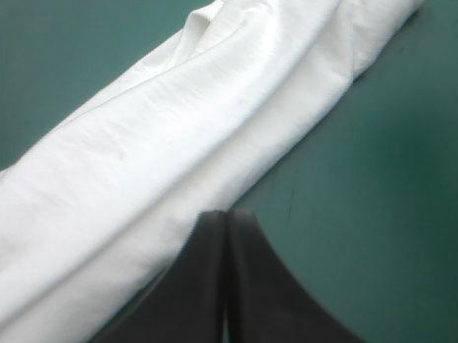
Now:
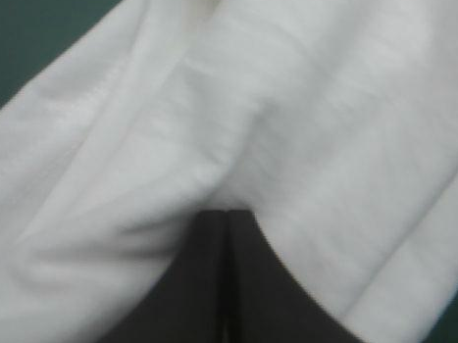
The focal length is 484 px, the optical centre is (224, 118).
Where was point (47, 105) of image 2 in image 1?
[148, 68]
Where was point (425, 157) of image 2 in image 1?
[292, 90]
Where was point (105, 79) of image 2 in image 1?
[169, 60]
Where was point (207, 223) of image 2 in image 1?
on the gripper
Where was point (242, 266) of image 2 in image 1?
on the gripper
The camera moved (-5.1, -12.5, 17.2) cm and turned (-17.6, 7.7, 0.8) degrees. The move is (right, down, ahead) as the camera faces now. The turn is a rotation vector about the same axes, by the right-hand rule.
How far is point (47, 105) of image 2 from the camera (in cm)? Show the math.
Same point in image 1: (148, 68)
Lens distortion: small
Without the rotation = (148, 68) rotated by (17.6, -7.7, -0.8) degrees = (67, -95)
Disparity in y = -95 − 105 = -200 px
Pixels from centre = -95 − 118 = -213 px
Depth = (focal length × move down − pixels from centre × move ahead) ÷ disparity = (484 × (-12.5) − (-213) × 17.2) ÷ (-200) = (-6050 − (-3663.6)) ÷ (-200) = -2386.4 ÷ (-200) = 11.9 cm
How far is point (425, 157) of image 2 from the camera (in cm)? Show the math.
Same point in image 1: (292, 90)
Lens distortion: small
Without the rotation = (292, 90) rotated by (17.6, -7.7, -0.8) degrees = (227, -67)
Disparity in y = -67 − 157 = -224 px
Pixels from centre = -67 − 118 = -185 px
Depth = (focal length × move down − pixels from centre × move ahead) ÷ disparity = (484 × (-12.5) − (-185) × 17.2) ÷ (-224) = (-6050 − (-3182)) ÷ (-224) = -2868 ÷ (-224) = 12.8 cm
